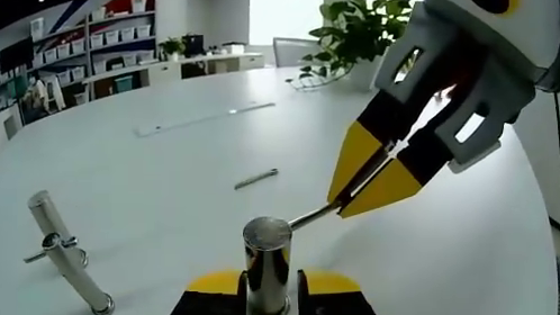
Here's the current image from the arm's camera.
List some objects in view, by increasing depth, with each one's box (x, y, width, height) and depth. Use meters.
- green potted plant: [160, 37, 26, 24]; 2.761 m
- white storage box: [90, 34, 13, 14]; 3.296 m
- white storage box: [105, 29, 14, 16]; 3.458 m
- white storage box: [136, 25, 15, 13]; 3.827 m

